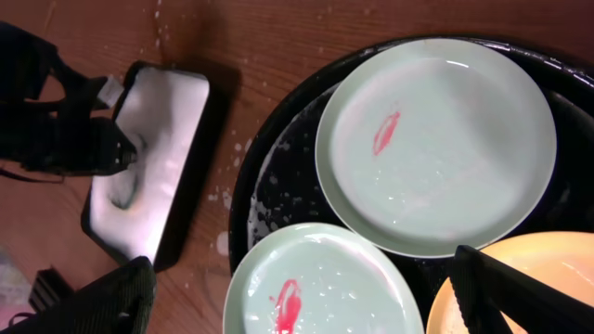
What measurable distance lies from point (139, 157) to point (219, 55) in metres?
0.183

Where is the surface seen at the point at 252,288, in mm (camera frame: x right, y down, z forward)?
(-43, 126, 310)

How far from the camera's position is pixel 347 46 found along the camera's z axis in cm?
32.2

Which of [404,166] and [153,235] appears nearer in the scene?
[404,166]

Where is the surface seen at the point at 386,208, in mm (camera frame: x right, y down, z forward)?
(85, 39, 277)

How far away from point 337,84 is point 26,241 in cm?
71.0

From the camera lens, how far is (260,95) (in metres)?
0.370

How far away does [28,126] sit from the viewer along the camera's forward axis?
0.308 meters

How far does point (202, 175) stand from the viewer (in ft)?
1.288

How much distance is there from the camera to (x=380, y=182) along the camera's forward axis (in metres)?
0.283

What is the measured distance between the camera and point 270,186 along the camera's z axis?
34.0 centimetres

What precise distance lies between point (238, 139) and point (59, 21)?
2.032ft

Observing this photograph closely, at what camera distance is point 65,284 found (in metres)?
0.522

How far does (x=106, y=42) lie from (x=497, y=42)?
627mm

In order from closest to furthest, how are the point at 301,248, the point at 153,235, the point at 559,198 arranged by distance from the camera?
the point at 559,198 → the point at 301,248 → the point at 153,235

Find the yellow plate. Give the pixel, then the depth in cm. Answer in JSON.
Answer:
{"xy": [548, 255], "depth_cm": 20.9}

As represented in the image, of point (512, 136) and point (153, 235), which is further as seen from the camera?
point (153, 235)

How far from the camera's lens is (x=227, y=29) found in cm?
41.2
